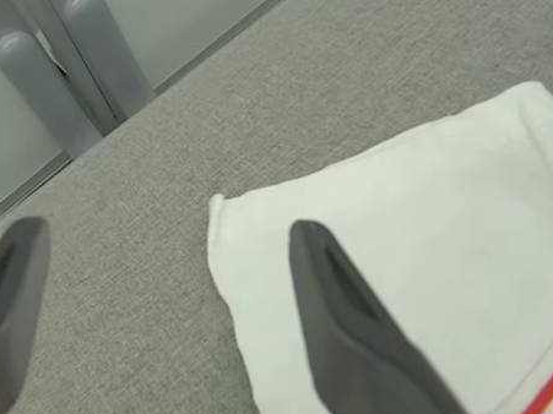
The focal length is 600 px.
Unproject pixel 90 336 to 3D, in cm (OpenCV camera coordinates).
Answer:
(-6.8, 4.8, 21.5)

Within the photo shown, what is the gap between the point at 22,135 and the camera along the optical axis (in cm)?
55.6

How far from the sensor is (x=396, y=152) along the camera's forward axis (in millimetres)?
231

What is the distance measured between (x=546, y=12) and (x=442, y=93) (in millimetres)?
58

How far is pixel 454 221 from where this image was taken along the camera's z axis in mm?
216

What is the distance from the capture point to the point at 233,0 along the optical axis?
626 mm

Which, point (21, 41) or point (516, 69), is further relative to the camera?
point (21, 41)

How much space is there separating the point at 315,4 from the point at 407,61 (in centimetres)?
6.6

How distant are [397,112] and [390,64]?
28 mm

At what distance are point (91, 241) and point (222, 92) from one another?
94 millimetres

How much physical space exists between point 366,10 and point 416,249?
0.132 m

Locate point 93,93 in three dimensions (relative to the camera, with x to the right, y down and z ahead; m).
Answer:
(-0.178, -0.113, 0.570)

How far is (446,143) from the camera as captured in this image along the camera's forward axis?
0.228 metres

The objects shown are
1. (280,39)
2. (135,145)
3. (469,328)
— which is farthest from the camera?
(280,39)

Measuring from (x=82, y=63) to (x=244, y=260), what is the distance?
39.6cm

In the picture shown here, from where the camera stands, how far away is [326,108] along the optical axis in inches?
10.19

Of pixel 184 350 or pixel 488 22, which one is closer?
pixel 184 350

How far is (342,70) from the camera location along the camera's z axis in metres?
0.270

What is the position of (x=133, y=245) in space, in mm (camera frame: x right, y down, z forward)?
(-57, 15, 234)

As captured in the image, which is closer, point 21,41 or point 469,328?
point 469,328

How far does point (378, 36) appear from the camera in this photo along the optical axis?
0.279 metres

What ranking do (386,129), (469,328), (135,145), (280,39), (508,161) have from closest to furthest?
(469,328)
(508,161)
(386,129)
(135,145)
(280,39)

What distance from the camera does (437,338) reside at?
0.649 ft
